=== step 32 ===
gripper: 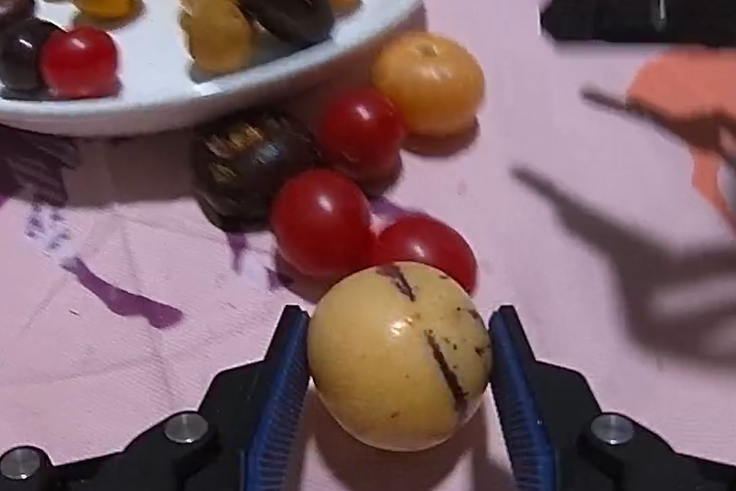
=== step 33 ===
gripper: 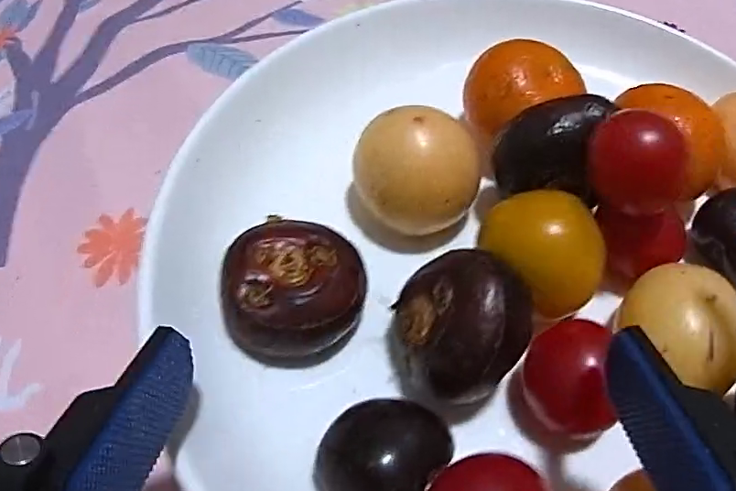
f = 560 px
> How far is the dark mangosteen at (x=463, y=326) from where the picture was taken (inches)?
5
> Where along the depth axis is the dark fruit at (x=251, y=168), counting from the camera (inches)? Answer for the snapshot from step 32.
6
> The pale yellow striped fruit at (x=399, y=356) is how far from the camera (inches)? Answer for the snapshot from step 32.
4
